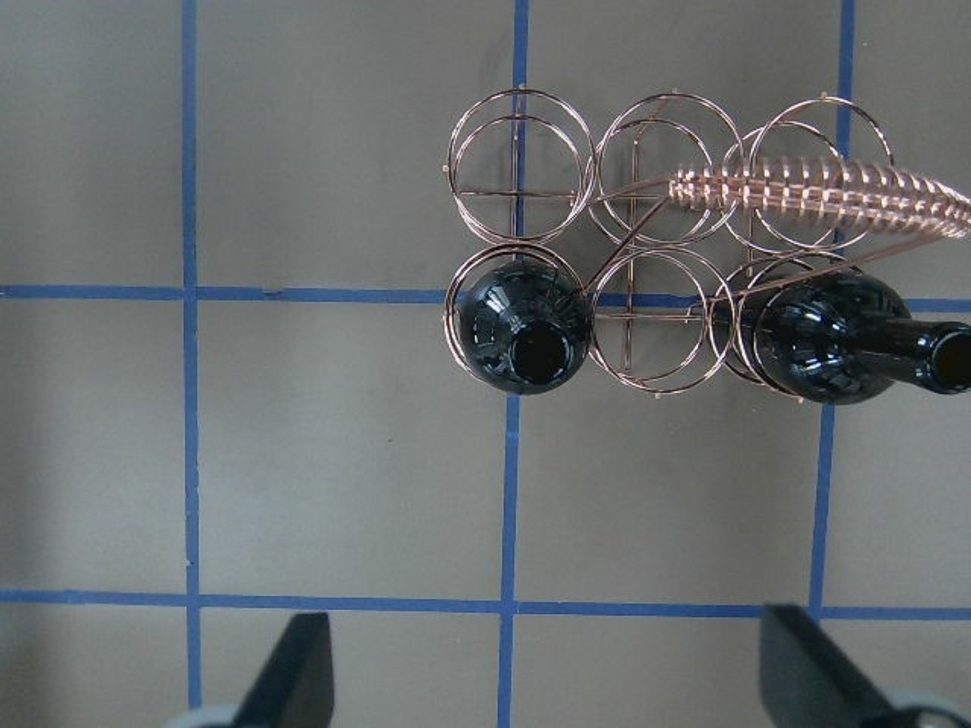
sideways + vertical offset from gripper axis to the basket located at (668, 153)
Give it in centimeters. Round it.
It's 12 centimeters to the right and 17 centimeters up in the gripper's frame.
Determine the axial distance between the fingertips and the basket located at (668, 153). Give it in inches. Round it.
It's 15 inches.
